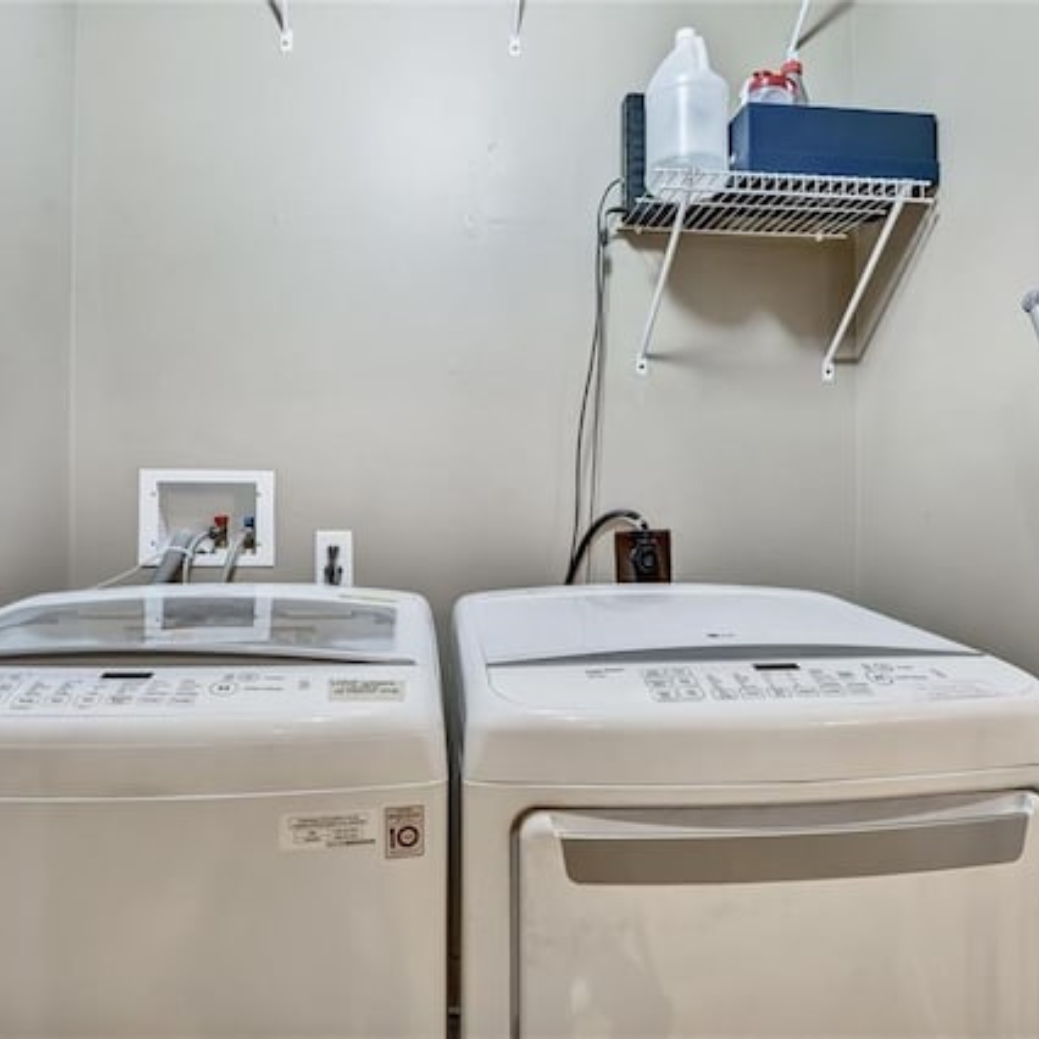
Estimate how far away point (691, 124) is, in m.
1.385
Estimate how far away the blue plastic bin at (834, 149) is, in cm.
137.5
